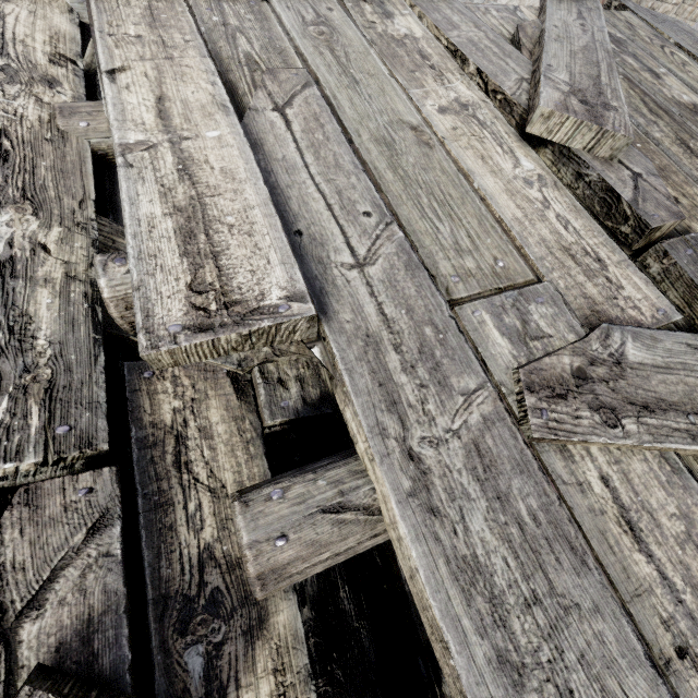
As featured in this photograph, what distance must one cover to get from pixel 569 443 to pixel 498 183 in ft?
4.88

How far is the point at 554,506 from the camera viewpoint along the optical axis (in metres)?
1.18

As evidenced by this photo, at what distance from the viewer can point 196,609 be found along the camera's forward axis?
1.34m

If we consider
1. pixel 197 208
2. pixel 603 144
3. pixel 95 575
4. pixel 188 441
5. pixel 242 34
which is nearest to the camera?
pixel 95 575

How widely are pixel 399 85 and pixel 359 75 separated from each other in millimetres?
282

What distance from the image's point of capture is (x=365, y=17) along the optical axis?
2.74 meters

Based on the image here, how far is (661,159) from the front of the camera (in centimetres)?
252

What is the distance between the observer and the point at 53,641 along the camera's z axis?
1.04 m

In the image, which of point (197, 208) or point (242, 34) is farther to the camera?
point (242, 34)

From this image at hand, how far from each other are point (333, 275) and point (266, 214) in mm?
362

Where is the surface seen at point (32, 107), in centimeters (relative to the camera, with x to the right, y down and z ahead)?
(-159, -121, 175)

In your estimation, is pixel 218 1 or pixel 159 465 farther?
pixel 218 1

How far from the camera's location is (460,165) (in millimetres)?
2072

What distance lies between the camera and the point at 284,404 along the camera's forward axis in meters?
1.85

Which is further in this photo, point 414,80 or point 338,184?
point 414,80

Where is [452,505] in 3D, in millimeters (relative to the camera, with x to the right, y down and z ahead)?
(337, 511, 1141)

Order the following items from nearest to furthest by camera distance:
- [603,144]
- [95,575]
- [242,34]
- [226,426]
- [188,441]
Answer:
[95,575] → [188,441] → [226,426] → [603,144] → [242,34]

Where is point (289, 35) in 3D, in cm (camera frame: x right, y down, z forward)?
(-42, -220, 244)

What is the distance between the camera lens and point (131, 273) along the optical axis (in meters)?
1.19

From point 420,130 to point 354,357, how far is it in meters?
1.69

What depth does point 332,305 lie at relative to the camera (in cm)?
143

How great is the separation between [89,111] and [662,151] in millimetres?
3760

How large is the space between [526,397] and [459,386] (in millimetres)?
258
